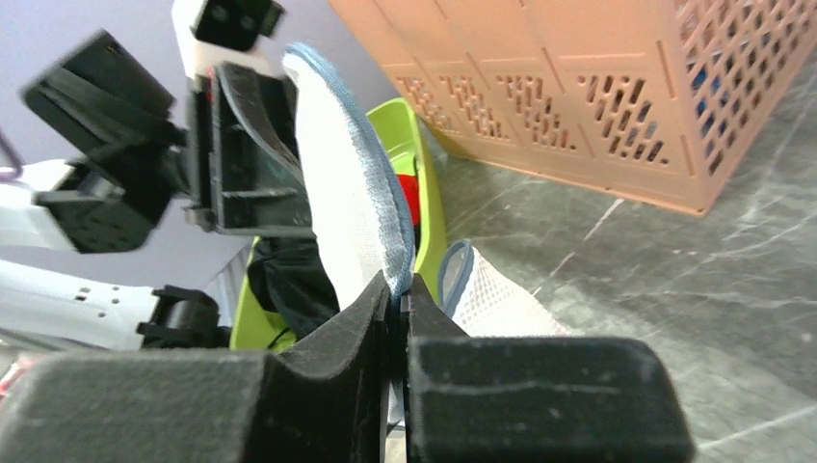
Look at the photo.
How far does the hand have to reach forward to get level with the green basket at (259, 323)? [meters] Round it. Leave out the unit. 0.16
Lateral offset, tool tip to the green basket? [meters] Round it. 0.19 left
